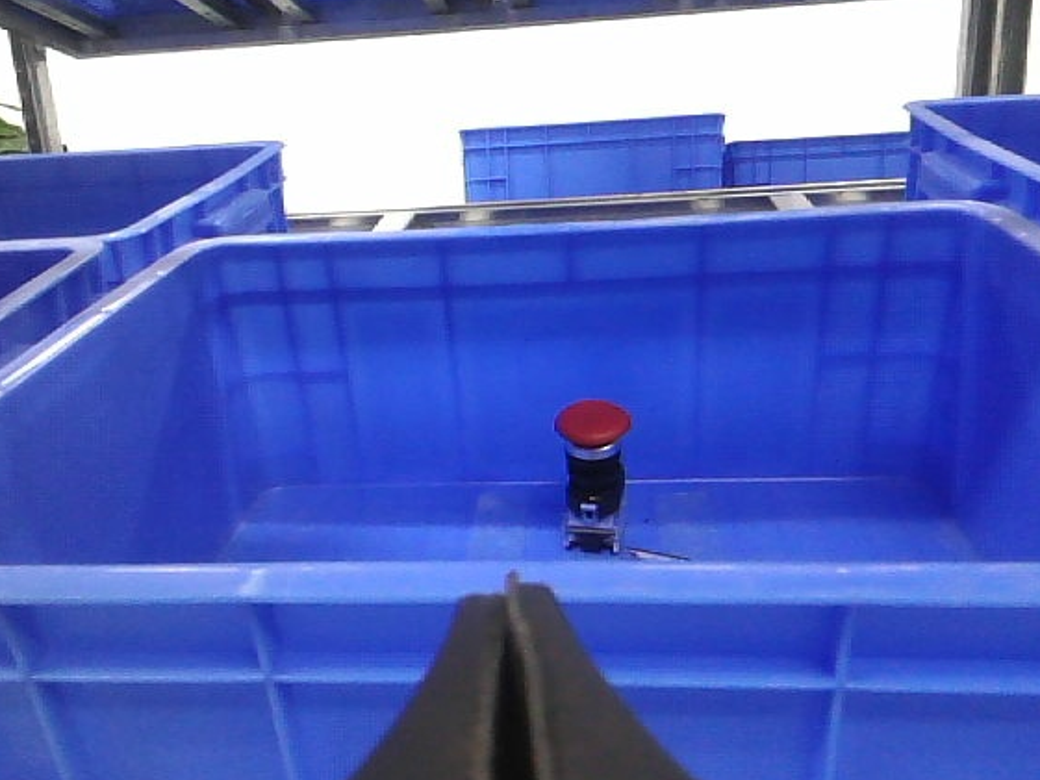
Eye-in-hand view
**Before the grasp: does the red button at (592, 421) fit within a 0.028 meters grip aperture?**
no

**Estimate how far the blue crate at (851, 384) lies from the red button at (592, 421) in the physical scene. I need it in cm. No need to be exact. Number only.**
16

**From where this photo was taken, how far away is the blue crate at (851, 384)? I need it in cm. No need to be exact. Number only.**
51

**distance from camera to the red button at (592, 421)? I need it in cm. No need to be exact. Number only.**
47

